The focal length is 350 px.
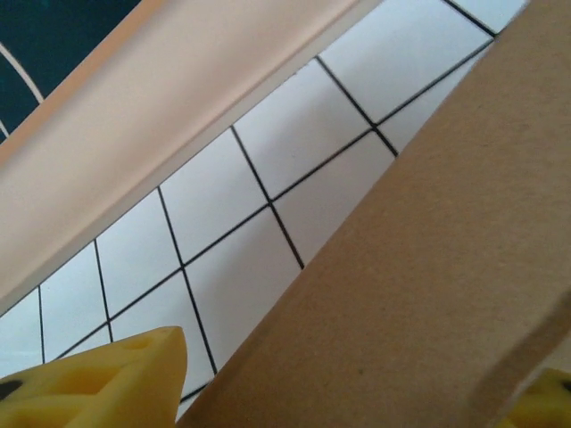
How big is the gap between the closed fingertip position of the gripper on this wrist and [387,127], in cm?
20.8

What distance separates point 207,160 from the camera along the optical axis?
0.338m

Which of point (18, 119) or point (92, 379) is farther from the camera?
point (18, 119)

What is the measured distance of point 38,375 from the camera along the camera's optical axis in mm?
66

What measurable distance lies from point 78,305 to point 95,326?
1.57 inches

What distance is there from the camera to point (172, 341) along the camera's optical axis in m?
0.085

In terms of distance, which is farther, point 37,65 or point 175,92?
point 175,92

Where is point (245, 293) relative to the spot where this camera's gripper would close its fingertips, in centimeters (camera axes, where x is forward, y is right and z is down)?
(18.0, -3.1, 2.6)

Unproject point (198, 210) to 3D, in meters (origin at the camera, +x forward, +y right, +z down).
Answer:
(0.324, -0.078, -0.005)

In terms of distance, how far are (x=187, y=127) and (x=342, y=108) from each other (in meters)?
0.162

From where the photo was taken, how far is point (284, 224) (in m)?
0.277

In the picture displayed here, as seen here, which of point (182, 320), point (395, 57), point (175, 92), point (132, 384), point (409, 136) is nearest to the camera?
point (132, 384)

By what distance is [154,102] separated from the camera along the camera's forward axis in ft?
1.075

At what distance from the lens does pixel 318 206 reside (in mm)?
267

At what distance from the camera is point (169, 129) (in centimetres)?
35.6

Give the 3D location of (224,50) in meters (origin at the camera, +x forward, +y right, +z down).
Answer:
(0.315, -0.053, -0.148)

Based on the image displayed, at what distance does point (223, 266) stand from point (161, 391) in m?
0.216

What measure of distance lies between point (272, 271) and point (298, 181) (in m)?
0.074

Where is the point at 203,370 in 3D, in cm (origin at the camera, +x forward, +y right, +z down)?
(27.1, -6.2, 11.9)

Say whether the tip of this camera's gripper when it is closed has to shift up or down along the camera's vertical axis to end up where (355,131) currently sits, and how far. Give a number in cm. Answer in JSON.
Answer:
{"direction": "up", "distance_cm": 9.9}

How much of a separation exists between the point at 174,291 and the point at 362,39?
26.9 cm

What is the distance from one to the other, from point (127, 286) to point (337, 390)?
321mm

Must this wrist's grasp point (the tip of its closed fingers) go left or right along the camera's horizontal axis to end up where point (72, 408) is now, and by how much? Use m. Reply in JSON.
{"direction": "left", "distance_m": 0.037}

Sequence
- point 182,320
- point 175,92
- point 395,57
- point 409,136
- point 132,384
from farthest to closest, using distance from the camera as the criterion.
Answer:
point 175,92, point 182,320, point 395,57, point 409,136, point 132,384

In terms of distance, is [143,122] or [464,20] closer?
[464,20]

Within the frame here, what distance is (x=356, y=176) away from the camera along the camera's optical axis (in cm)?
25.9

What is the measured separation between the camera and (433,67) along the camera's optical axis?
25.6 cm
